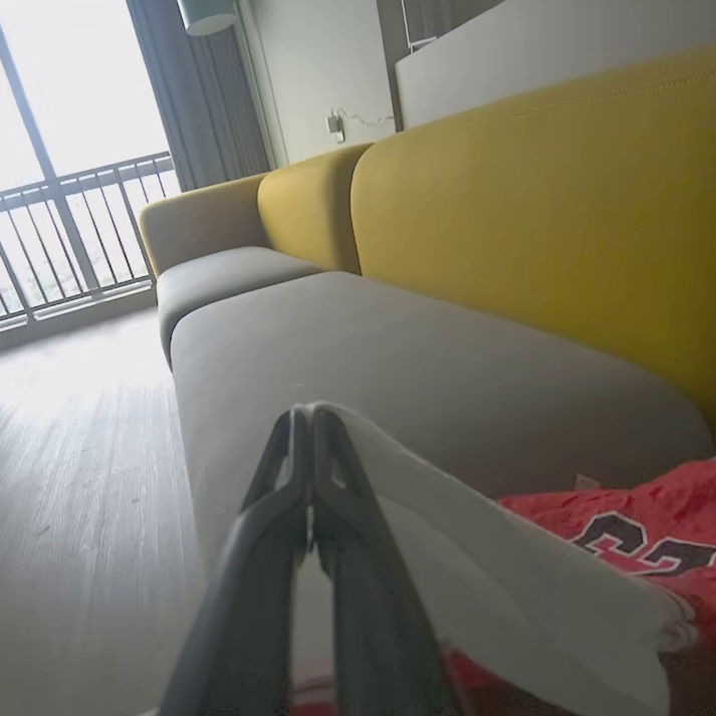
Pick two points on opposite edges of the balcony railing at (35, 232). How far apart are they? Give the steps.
Actual size: about 81.6 cm
Endpoints: (23, 185), (54, 304)
Size in pixels = sqrt((54 - 23)^2 + (304 - 185)^2) = 123 px
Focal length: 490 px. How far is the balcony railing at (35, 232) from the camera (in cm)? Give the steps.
Distance = focal length * actual size / size in pixels = 490 * 81.6 / 123 = 325.1 cm
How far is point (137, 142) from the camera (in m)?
3.362
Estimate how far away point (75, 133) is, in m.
3.251
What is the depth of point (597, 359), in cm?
60.4
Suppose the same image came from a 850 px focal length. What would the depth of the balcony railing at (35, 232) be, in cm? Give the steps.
Distance = focal length * actual size / size in pixels = 850 * 81.6 / 123 = 563.9 cm
